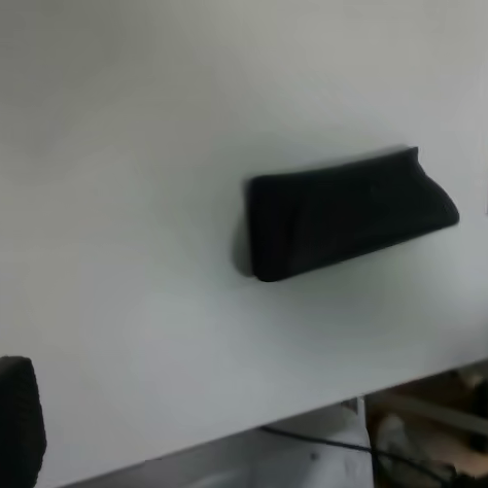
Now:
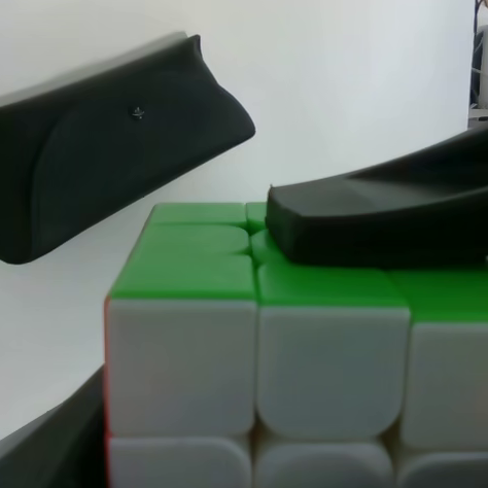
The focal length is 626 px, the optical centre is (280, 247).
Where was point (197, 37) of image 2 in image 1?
[416, 148]
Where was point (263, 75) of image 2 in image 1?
[468, 188]
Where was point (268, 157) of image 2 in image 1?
[469, 256]
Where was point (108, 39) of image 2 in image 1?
[352, 142]
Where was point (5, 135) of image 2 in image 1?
[280, 190]
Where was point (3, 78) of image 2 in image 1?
[281, 157]
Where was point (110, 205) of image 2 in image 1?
[342, 253]
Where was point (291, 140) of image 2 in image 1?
out of view
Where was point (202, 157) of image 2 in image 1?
[415, 232]
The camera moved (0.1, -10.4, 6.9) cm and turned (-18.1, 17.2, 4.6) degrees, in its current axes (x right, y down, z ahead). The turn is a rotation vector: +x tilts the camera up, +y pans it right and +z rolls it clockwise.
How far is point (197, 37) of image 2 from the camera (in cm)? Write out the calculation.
Same point in image 1: (416, 148)
Lens distortion: small
With the camera's turn undone = (416, 148) rotated by (18.1, -17.2, -4.6) degrees = (211, -74)
Disparity in y = -74 - 37 = -111 px
Pixels from centre = -74 - 247 = -321 px
Depth = (focal length * move down - pixels from centre * move ahead) / disparity = (626 * (-10.4) - (-321) * 6.9) / (-111) = (-6510.4 - (-2214.9)) / (-111) = -4295.5 / (-111) = 38.7 cm
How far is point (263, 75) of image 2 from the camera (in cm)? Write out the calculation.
Same point in image 1: (468, 188)
Lens distortion: small
With the camera's turn undone = (468, 188) rotated by (18.1, -17.2, -4.6) degrees = (267, -27)
Disparity in y = -27 - 75 = -102 px
Pixels from centre = -27 - 247 = -274 px
Depth = (focal length * move down - pixels from centre * move ahead) / disparity = (626 * (-10.4) - (-274) * 6.9) / (-102) = (-6510.4 - (-1890.6)) / (-102) = -4619.8 / (-102) = 45.3 cm
